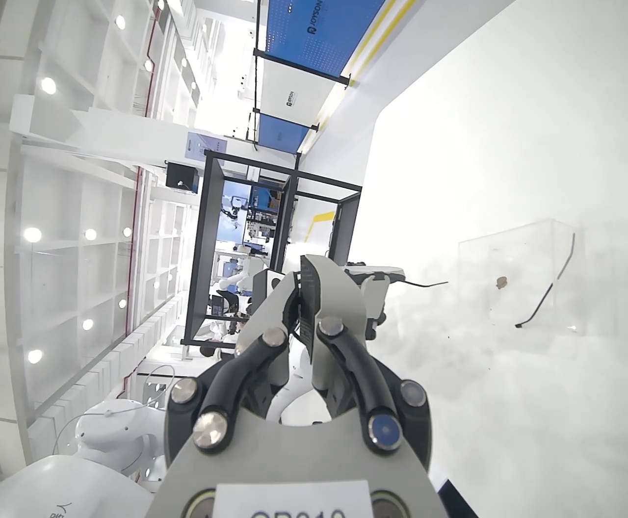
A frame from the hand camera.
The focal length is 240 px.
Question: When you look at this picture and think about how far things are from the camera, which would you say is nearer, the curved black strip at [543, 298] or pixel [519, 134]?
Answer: The curved black strip at [543, 298]

